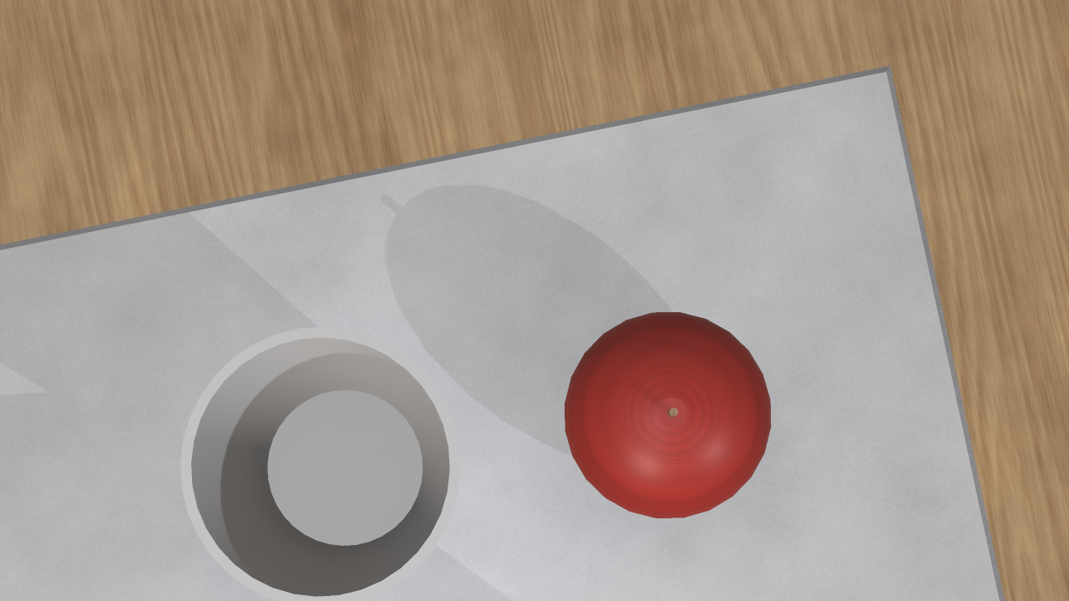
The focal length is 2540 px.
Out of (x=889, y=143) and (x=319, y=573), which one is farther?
(x=889, y=143)

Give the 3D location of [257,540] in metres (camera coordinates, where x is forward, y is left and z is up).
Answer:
(0.743, 0.081, -0.070)

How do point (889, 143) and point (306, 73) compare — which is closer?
point (889, 143)

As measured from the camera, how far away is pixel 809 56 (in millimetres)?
1636

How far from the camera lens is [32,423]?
2.615ft

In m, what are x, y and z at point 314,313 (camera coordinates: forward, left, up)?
(0.799, 0.069, -0.004)

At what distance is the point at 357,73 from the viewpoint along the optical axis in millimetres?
1637

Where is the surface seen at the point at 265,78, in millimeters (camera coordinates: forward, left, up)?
(1637, 173, 143)

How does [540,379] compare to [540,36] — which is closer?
[540,379]

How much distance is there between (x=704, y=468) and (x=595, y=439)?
0.03 metres

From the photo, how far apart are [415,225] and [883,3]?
0.89 meters

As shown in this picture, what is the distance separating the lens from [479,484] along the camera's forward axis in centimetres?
79.5

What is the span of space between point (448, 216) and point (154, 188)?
860 millimetres

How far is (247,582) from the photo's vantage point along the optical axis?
70.2 cm

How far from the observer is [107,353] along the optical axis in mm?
798

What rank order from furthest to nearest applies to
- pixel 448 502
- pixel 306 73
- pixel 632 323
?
pixel 306 73, pixel 632 323, pixel 448 502

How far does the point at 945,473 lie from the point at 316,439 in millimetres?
197

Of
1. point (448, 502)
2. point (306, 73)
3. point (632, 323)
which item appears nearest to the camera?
point (448, 502)

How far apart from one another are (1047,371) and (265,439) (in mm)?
934

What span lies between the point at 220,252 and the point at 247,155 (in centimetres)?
84.1

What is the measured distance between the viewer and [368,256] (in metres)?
0.80

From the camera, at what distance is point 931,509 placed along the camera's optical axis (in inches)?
31.26

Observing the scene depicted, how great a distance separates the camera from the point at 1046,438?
1.62 m
